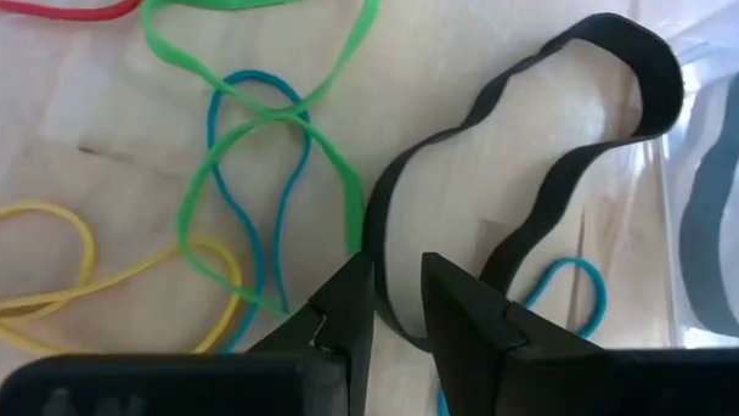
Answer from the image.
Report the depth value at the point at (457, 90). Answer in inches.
approximately 5.4 inches
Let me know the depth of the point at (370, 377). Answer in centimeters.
approximately 12.0 centimeters
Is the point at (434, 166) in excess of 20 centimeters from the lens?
nope
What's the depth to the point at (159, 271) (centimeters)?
approximately 10.5 centimeters
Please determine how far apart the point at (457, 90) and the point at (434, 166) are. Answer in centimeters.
approximately 2.9 centimeters
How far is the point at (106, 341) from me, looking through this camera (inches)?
approximately 3.9 inches
